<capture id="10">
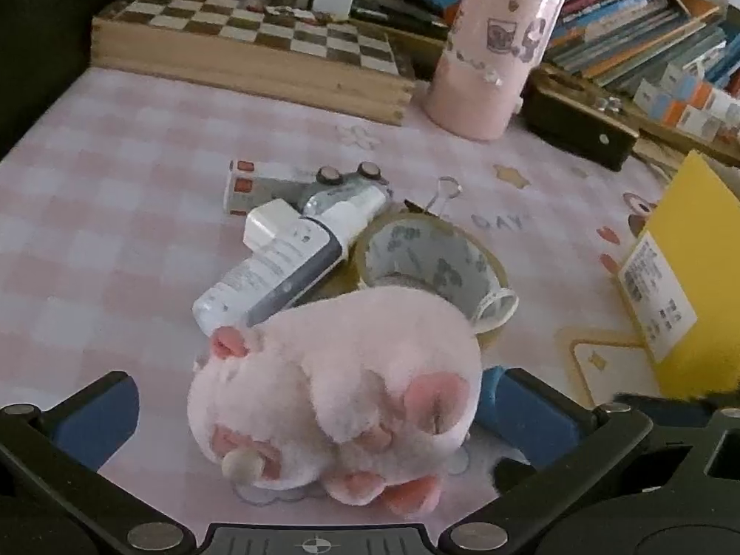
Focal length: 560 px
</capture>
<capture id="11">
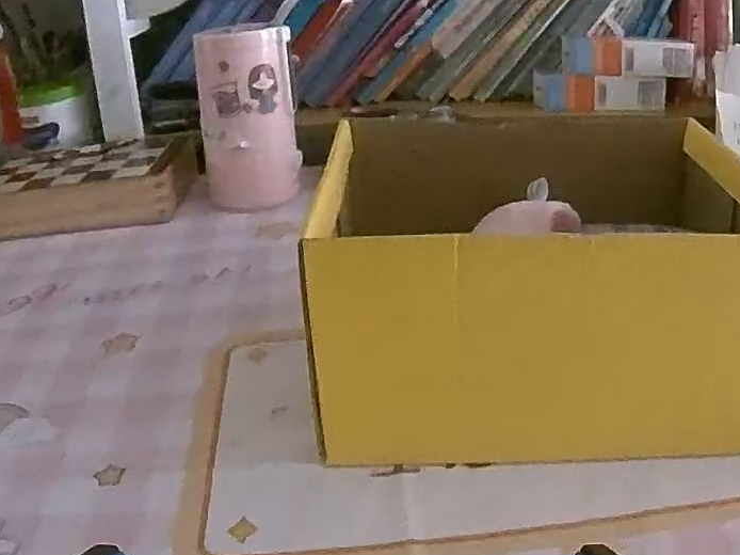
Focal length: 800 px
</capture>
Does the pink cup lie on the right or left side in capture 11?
left
